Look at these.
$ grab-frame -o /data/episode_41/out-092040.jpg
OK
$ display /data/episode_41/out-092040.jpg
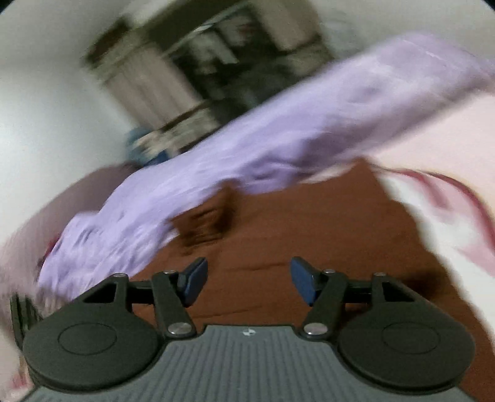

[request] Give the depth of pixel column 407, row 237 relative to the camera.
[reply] 18.2 centimetres
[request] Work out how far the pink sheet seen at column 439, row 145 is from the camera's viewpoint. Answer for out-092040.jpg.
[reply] 27.1 centimetres
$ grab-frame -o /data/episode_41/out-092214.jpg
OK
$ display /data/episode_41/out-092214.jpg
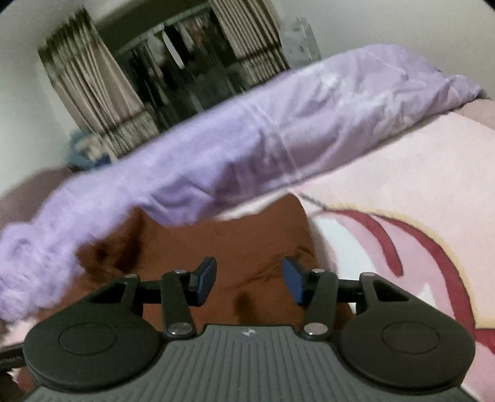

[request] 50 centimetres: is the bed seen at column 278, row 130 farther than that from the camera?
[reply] no
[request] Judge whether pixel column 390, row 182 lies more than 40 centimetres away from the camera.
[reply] no
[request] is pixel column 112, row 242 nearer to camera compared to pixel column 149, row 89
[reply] yes
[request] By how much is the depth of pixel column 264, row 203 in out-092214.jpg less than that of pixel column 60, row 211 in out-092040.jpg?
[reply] 94.2 centimetres
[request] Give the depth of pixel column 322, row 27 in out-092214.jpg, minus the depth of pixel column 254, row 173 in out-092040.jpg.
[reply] 100.0 centimetres
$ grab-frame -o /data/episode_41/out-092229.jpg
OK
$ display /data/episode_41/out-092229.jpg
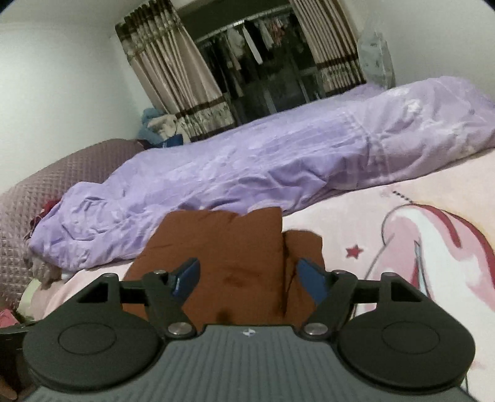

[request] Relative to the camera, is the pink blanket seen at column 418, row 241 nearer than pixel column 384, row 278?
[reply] no
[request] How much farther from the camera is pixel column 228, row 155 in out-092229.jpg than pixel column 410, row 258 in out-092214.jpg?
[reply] 56.7 centimetres
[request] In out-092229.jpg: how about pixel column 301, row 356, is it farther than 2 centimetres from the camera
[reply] yes
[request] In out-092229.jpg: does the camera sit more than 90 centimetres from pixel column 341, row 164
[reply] no
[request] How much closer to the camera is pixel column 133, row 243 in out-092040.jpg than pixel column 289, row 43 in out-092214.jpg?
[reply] 120.0 centimetres
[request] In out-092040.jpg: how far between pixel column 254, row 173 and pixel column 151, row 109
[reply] 230.0 centimetres
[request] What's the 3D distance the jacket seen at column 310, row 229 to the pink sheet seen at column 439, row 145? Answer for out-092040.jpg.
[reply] 26.8 centimetres
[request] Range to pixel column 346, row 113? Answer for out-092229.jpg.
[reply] 58.5 centimetres
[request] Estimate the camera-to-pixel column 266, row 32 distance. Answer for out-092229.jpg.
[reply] 236.3 centimetres
